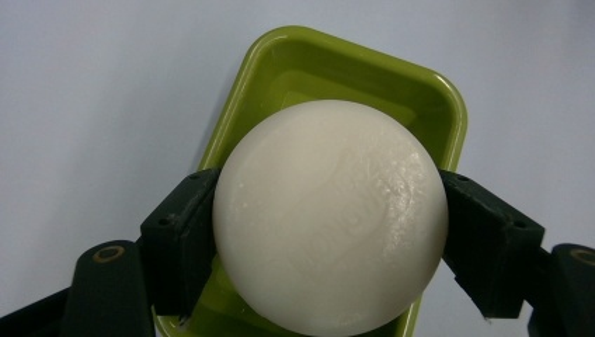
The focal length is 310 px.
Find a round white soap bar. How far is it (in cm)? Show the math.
Pixel: (331, 212)
Opposite edges: (214, 218), (446, 218)
Apparent span = 446 - 214 = 232 px
Real span: about 6.0 cm
Distance from the camera = focal length * real span / apparent span = 310 * 6.0 / 232 = 8.0 cm
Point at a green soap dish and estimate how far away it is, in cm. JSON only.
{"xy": [305, 66], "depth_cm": 13.9}
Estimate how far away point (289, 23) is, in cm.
16.6
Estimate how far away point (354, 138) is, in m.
0.078
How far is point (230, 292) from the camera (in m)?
0.128
